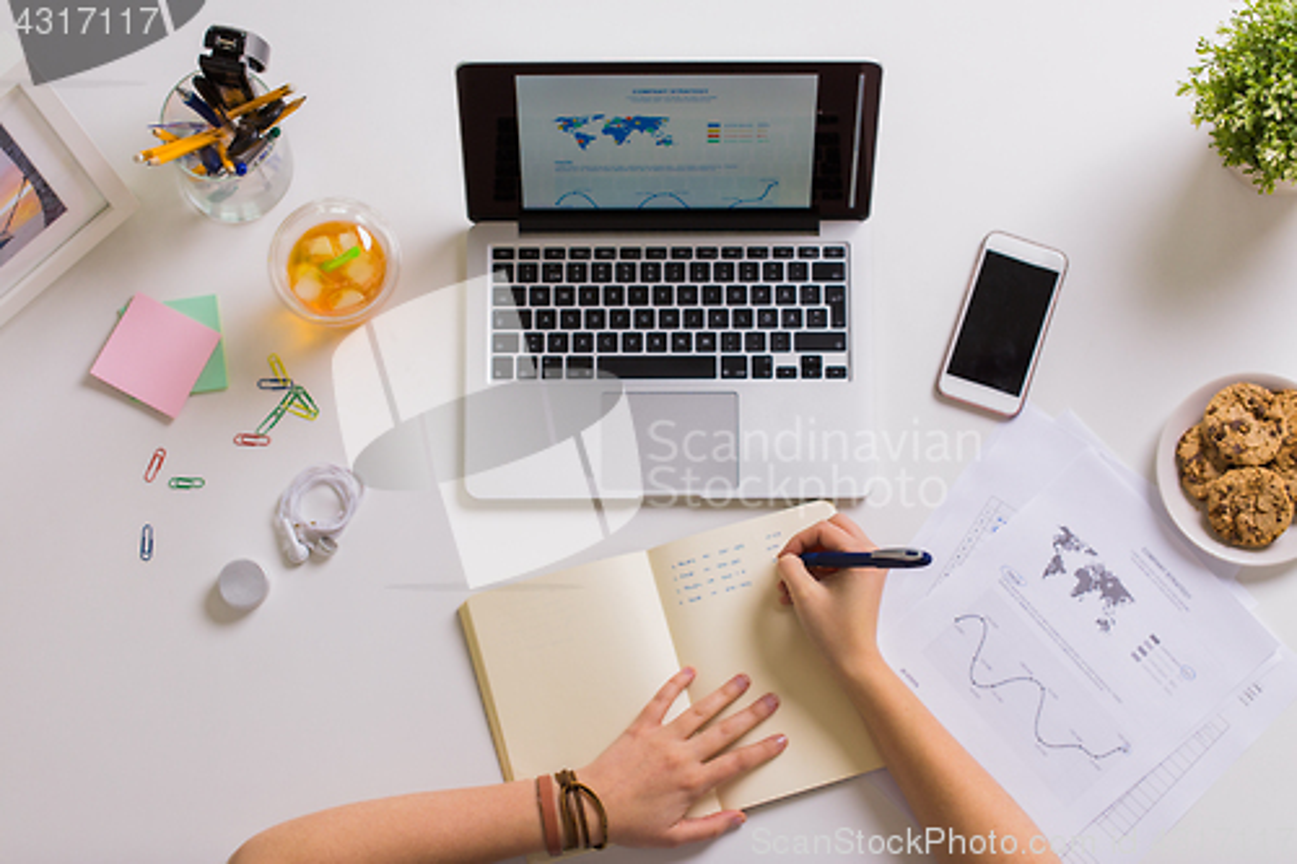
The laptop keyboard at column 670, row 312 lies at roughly 34.2 inches from the camera.
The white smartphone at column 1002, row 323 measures 2.7 inches across.
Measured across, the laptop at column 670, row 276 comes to 12.0 inches.
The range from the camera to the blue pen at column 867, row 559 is 30.9 inches.
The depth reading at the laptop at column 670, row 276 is 34.3 inches.
